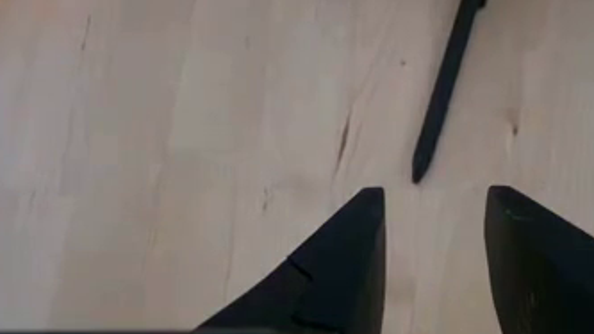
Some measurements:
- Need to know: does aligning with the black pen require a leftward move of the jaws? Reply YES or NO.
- NO
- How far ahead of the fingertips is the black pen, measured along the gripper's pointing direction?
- Estimated 20.5 cm.
